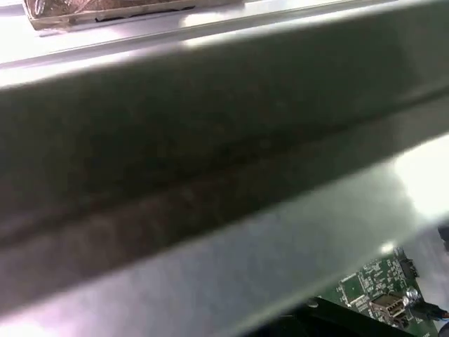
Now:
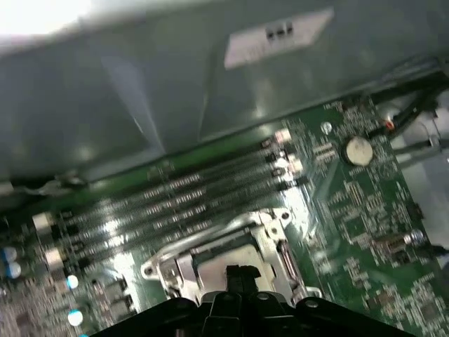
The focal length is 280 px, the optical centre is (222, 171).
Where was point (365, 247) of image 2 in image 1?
[362, 309]
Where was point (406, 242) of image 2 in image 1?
[405, 304]
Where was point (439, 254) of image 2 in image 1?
[436, 316]
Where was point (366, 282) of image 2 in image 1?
out of view
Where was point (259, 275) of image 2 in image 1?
out of view
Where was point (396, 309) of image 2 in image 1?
out of view
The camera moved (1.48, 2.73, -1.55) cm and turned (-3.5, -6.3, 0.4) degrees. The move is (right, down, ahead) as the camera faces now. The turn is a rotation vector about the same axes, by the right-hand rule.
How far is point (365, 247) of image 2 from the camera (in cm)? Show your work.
In image 1: (362, 309)
Lens distortion: small
Corrected for the turn = (362, 309) rotated by (3.5, 6.3, -0.4) degrees = (399, 295)
Disparity in y = 295 − 247 = 48 px
Pixels from centre = 295 − 171 = 124 px
Depth = (focal length × move down − pixels from centre × move ahead) / disparity = (280 × 2.73 − 124 × (-1.55)) / 48 = (764.4 − (-192.2)) / 48 = 956.6 / 48 = 19.9 cm
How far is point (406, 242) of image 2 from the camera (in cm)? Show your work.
In image 1: (405, 304)
Lens distortion: small
Corrected for the turn = (405, 304) rotated by (3.5, 6.3, -0.4) degrees = (447, 292)
Disparity in y = 292 − 242 = 50 px
Pixels from centre = 292 − 171 = 121 px
Depth = (focal length × move down − pixels from centre × move ahead) / disparity = (280 × 2.73 − 121 × (-1.55)) / 50 = (764.4 − (-187.55)) / 50 = 951.95 / 50 = 19.0 cm
